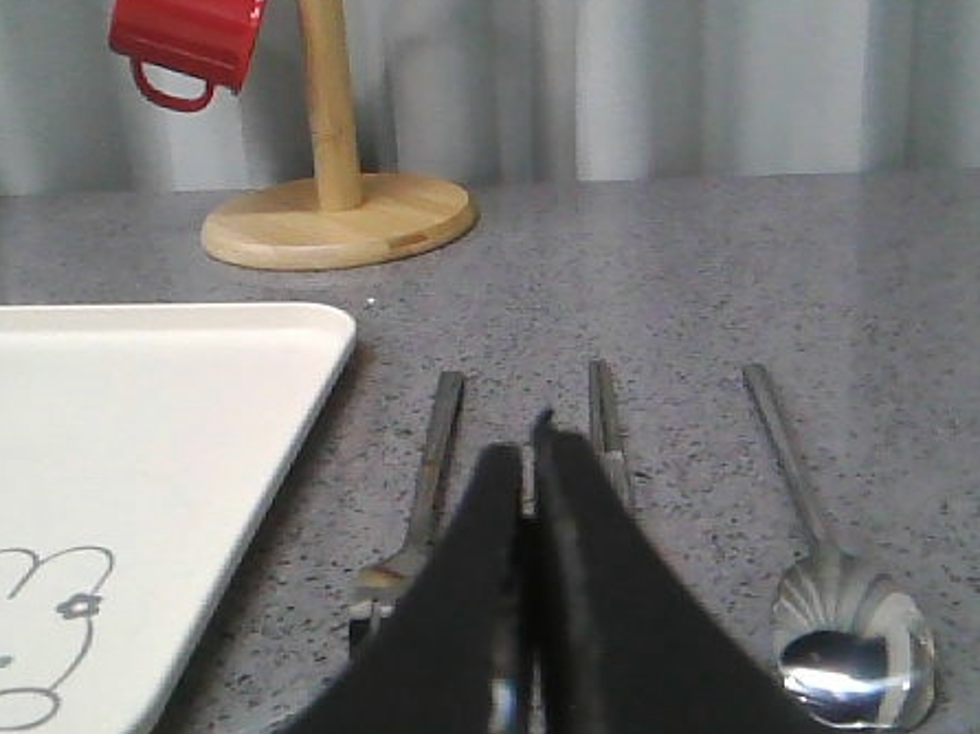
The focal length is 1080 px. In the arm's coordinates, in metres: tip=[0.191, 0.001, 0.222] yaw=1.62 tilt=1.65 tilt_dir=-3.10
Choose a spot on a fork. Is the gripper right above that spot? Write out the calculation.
Fork: pixel (414, 517)
Spot straight below the gripper: below the image
Gap right in the image ≈ -0.041 m
Gap up in the image ≈ 0.181 m
Image right, in the arm's axes = (cos(yaw), sin(yaw)) = (cos(1.62), sin(1.62)) = (-0.049, 0.999)
Image up, in the arm's axes = (-sin(yaw), cos(yaw)) = (-0.999, -0.049)
Move = gap right * image right + gap up * image up = -0.041 * (-0.049, 0.999) + 0.181 * (-0.999, -0.049) = (-0.179, -0.050) m
Goal = tip + move = (0.191, 0.001) + (-0.179, -0.050) = (0.012, -0.049) m
Length of the move = sqrt((-0.179)^2 + (-0.050)^2) = 0.186 m
Lined up (within 0.02 m)? 0.186 >= 0.02, so no
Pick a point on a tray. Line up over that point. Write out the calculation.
Tray: pixel (86, 445)
Spot straight below the gripper: below the image
Gap right in the image ≈ -0.160 m
Gap up in the image ≈ 0.236 m
Image right, in the arm's axes = (cos(yaw), sin(yaw)) = (cos(1.62), sin(1.62)) = (-0.049, 0.999)
Image up, in the arm's axes = (-sin(yaw), cos(yaw)) = (-0.999, -0.049)
Move = gap right * image right + gap up * image up = -0.160 * (-0.049, 0.999) + 0.236 * (-0.999, -0.049) = (-0.228, -0.171) m
Goal = tip + move = (0.191, 0.001) + (-0.228, -0.171) = (-0.037, -0.170) m
Length of the move = sqrt((-0.228)^2 + (-0.171)^2) = 0.285 m
Lined up to begin with (within 0.02 m)? 0.285 >= 0.02, so no
